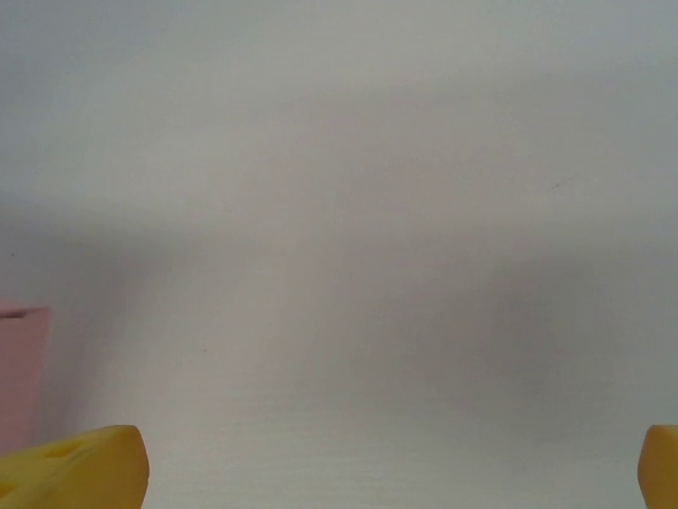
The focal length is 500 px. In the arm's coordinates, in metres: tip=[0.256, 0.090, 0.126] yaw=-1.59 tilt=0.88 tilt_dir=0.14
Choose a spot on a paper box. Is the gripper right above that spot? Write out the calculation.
Paper box: at (12, 378)
Spot straight below the gripper: (453, 457)
Gap right in the picture ≈ -0.208 m
Gap up in the picture ≈ 0.037 m
Picture right, in the arm's axes = (cos(yaw), sin(yaw)) = (cos(-1.59), sin(-1.59)) = (-0.019, -1.000)
Picture up, in the arm's axes = (-sin(yaw), cos(yaw)) = (1.000, -0.019)
Move = gap right * picture right + gap up * picture up = -0.208 * (-0.019, -1.000) + 0.037 * (1.000, -0.019) = (0.041, 0.207) m
Goal = tip + move = (0.256, 0.090) + (0.041, 0.207) = (0.297, 0.297) m
Distance to move = sqrt(0.041^2 + 0.207^2) = 0.211 m
Lined up (within 0.02 m)? 0.211 >= 0.02, so no
